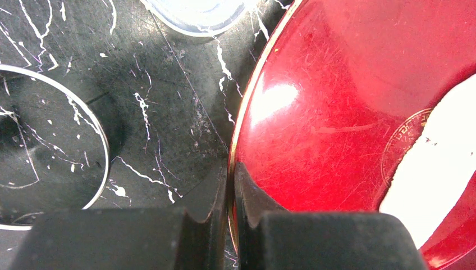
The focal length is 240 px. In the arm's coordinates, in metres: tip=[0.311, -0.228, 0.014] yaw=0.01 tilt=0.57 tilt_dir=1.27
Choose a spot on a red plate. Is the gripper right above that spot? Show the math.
Red plate: at (364, 60)
Spot straight below the gripper: (229, 165)
Error right in the image ≈ 0.083 m
Error up in the image ≈ 0.061 m
Image right, in the arm's axes = (cos(yaw), sin(yaw)) = (cos(0.01), sin(0.01)) = (1.000, 0.010)
Image up, in the arm's axes = (-sin(yaw), cos(yaw)) = (-0.010, 1.000)
Move = error right * image right + error up * image up = 0.083 * (1.000, 0.010) + 0.061 * (-0.010, 1.000) = (0.082, 0.062) m
New position = tip + move = (0.311, -0.228) + (0.082, 0.062) = (0.393, -0.166) m
Length of the move = sqrt(0.082^2 + 0.062^2) = 0.103 m
Lined up (within 0.02 m)? 0.103 >= 0.02, so no
